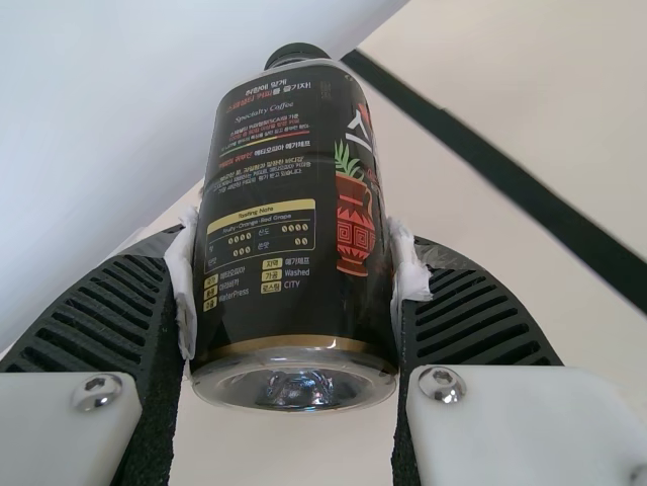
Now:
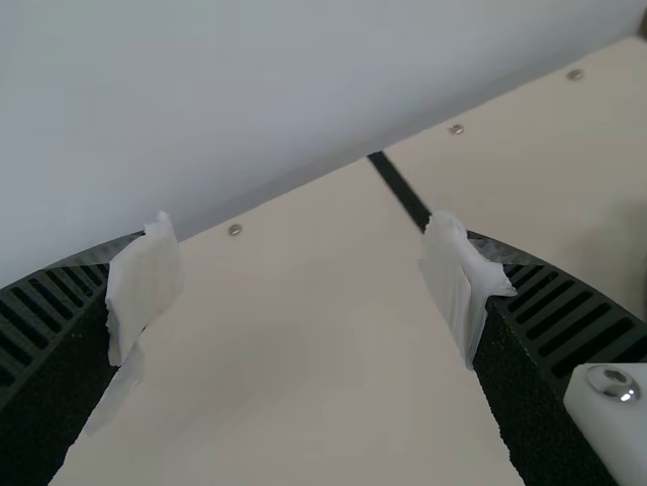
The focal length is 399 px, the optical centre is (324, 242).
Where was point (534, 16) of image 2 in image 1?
out of view
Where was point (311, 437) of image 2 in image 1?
[338, 416]
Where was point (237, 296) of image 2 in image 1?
hidden
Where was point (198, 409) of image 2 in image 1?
[202, 407]
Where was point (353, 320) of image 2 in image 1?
hidden
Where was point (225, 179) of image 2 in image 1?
[182, 135]
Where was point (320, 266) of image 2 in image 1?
hidden
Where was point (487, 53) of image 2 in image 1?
out of view
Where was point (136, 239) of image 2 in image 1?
on the gripper
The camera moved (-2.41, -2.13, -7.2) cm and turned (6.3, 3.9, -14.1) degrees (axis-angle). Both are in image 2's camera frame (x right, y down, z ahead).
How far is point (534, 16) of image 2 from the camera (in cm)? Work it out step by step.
In image 1: out of view, so can't triangulate
Estimated depth ≈ 42.6 cm
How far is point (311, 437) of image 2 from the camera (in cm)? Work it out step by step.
In image 1: (338, 416)
Lens distortion: small
Without the rotation = (338, 416) rotated by (-6.3, -3.9, 14.1) degrees = (260, 466)
Shift in x = 260 − 311 = -51 px
Pixels from centre = 260 − 324 = -64 px
Depth = (focal length × move right − pixels from centre × move ahead) / shift = (399 × (-2.41) − (-64) × (-7.2)) / (-51) = (-961.59 − 460.8) / (-51) = -1422.39 / (-51) = 27.9 cm
